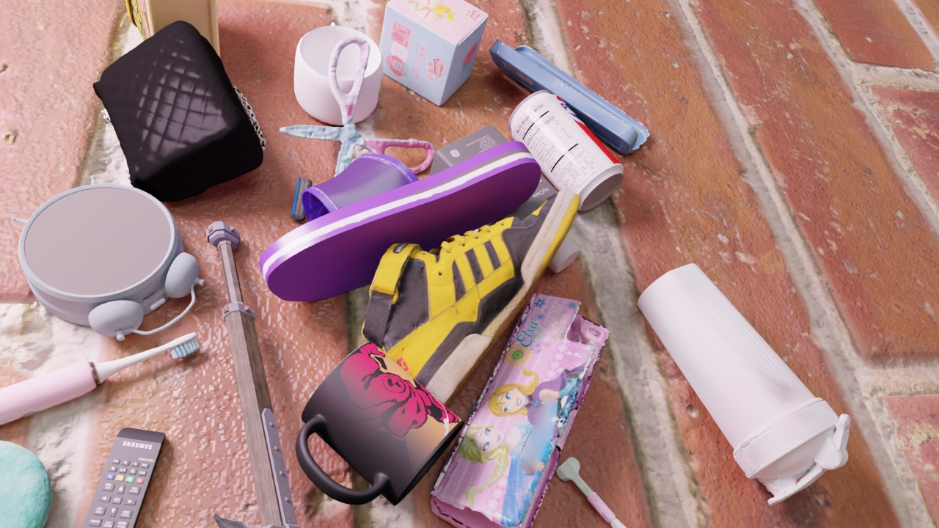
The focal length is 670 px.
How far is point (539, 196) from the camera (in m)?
0.686
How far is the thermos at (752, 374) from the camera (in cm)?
63.0
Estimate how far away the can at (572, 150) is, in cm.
75.5
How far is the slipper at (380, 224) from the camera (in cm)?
62.1
